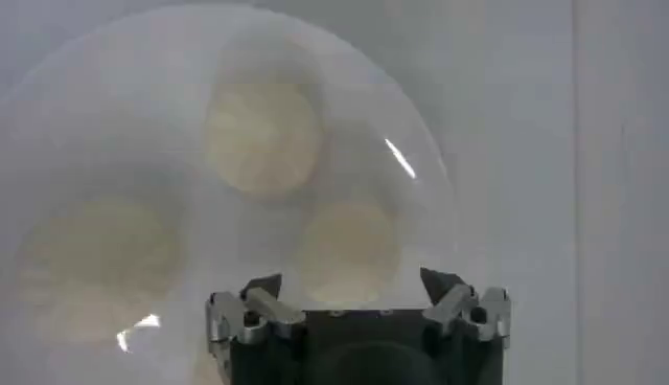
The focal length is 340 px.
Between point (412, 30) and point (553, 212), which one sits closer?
point (412, 30)

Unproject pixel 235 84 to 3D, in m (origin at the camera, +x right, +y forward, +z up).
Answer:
(-0.067, 0.225, 0.075)

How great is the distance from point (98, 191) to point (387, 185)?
0.191 m

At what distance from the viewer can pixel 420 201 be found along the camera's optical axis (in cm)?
26.7

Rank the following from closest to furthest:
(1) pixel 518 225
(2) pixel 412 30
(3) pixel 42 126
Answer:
(3) pixel 42 126, (2) pixel 412 30, (1) pixel 518 225

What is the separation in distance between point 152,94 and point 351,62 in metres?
0.131

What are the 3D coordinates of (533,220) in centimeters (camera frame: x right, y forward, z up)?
(18.6, 32.1, -2.2)

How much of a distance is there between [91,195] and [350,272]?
6.95 inches

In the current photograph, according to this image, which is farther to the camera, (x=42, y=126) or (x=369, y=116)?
(x=369, y=116)

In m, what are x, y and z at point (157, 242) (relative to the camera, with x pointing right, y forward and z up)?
(-0.114, 0.214, -0.028)

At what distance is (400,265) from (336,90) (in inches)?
5.55

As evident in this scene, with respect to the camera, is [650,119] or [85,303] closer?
[85,303]

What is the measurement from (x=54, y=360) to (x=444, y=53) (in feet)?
1.147

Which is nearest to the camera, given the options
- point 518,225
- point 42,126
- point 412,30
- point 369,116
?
point 42,126

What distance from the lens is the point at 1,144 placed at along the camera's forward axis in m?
0.183

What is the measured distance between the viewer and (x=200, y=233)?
0.223 metres

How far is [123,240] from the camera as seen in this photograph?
0.208m

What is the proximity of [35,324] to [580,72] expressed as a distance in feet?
1.589

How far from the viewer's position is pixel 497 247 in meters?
0.307

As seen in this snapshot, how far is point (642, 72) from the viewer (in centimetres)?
33.2

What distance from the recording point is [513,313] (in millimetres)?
313

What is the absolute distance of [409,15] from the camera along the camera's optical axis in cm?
28.0

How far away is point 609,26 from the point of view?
0.331m
